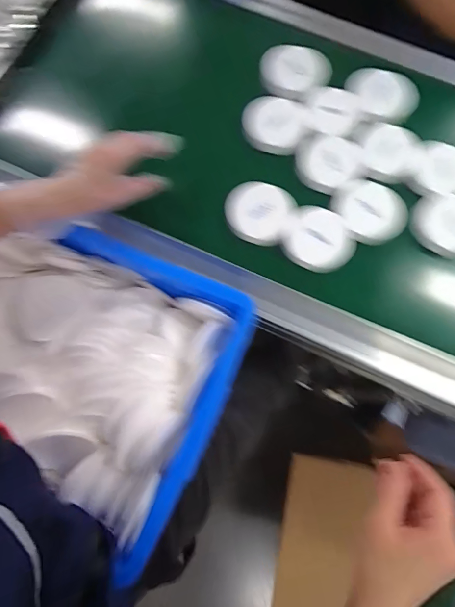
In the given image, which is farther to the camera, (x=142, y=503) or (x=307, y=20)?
(x=307, y=20)

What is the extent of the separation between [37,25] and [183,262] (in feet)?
1.472

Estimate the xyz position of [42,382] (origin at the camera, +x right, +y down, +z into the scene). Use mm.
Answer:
(-202, 86, 381)

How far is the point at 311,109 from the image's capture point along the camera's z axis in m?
0.493

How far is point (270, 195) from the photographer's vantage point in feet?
1.495

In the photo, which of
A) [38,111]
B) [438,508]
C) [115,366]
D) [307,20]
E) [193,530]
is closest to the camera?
[438,508]

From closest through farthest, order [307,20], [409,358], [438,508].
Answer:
[438,508] → [409,358] → [307,20]

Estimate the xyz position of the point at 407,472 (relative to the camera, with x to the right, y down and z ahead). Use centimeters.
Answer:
(15.4, 14.5, 30.0)

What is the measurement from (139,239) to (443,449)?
1.890 ft

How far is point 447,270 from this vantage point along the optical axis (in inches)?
18.24

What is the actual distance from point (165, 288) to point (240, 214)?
0.442 ft

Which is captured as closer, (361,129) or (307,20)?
(361,129)

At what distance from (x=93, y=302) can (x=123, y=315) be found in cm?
5.1

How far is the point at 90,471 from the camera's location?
362 millimetres

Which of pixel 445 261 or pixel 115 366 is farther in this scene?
pixel 445 261

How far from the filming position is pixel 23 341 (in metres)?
0.408

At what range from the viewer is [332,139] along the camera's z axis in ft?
1.572

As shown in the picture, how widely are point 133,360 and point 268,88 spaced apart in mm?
428

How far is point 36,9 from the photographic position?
534 mm

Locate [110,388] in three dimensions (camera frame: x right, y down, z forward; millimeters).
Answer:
(-123, 89, 366)

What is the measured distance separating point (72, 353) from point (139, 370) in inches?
2.98

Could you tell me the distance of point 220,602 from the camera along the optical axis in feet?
3.399

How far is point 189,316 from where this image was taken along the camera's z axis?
1.426 feet
